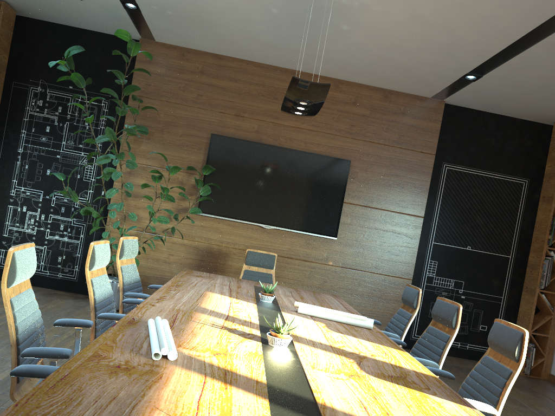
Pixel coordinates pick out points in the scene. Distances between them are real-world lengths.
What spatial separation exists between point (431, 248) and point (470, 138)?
1745 millimetres

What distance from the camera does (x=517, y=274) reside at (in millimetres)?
7268

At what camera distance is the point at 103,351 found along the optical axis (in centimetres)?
206

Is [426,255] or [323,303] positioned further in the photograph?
[426,255]

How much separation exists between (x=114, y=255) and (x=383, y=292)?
3793mm

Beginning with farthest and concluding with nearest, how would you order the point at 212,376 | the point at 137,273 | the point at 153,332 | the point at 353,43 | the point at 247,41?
the point at 247,41 → the point at 353,43 → the point at 137,273 → the point at 153,332 → the point at 212,376

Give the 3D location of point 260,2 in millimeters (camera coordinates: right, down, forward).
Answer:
(-171, -2362, 4977)

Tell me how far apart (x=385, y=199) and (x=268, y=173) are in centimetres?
176

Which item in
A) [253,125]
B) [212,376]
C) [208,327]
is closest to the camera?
[212,376]

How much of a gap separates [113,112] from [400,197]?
14.1 feet

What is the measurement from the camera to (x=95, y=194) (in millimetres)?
6836

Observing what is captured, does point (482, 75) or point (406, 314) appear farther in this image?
point (482, 75)

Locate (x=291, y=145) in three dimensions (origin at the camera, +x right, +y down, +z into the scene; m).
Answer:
(0.21, -1.22, 6.91)

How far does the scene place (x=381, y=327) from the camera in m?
7.05

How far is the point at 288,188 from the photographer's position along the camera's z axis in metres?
6.84

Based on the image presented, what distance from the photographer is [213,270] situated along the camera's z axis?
22.5 ft

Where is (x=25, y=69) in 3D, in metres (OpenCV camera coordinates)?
(-3.54, -2.26, 6.74)

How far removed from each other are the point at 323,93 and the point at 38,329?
2627 millimetres

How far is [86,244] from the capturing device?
6839 mm

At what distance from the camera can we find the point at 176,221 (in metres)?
6.73

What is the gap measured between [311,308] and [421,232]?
12.5ft

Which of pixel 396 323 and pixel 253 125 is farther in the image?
pixel 253 125

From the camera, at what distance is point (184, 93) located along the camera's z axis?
6.79 meters
